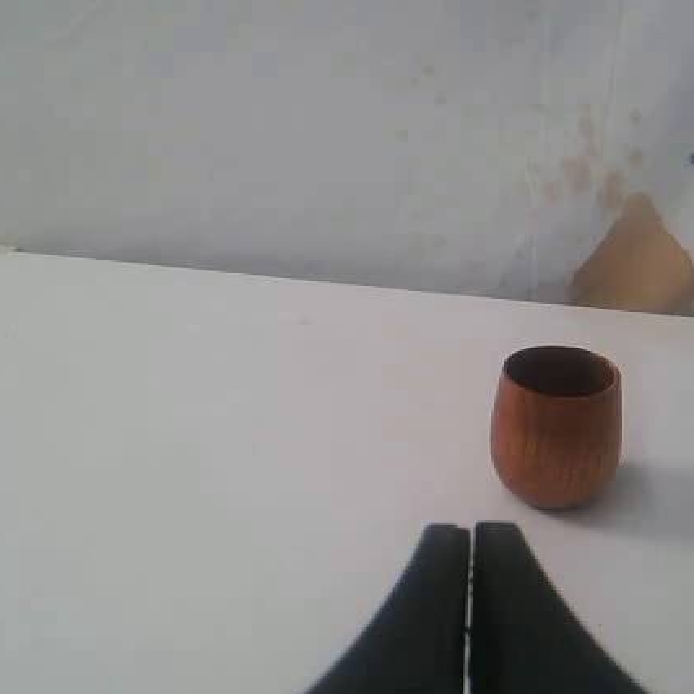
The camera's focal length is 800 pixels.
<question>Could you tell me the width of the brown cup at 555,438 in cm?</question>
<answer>7.2 cm</answer>
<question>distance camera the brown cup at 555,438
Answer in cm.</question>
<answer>42.6 cm</answer>
